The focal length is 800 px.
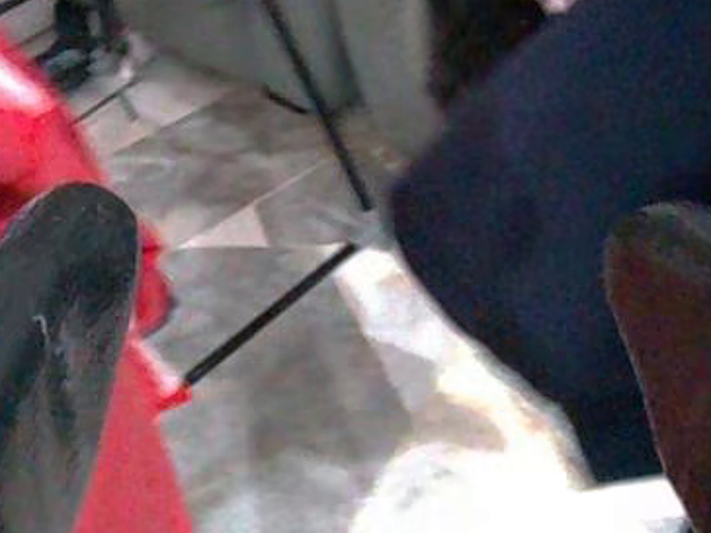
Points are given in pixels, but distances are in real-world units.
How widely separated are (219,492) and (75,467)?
858mm

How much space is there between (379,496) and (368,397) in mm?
119

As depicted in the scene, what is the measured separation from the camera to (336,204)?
115.9 cm

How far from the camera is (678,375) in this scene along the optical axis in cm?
8.7

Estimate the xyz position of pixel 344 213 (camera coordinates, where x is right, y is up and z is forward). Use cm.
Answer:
(-1.6, 7.8, 114.5)

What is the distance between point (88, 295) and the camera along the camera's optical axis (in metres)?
0.080

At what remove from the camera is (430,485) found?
873mm

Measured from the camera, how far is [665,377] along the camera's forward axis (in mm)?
91

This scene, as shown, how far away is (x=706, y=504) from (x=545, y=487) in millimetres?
814

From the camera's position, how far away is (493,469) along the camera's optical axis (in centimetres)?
87.4

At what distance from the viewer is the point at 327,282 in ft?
3.462

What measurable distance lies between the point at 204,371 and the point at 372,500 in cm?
25.7

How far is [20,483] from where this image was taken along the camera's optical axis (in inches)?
2.56

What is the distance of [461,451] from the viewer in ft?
2.918

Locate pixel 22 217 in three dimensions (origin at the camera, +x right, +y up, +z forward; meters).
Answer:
(-0.035, 0.005, 0.081)

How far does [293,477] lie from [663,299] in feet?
2.764

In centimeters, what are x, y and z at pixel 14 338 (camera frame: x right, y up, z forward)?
(-2.8, -0.6, 6.4)
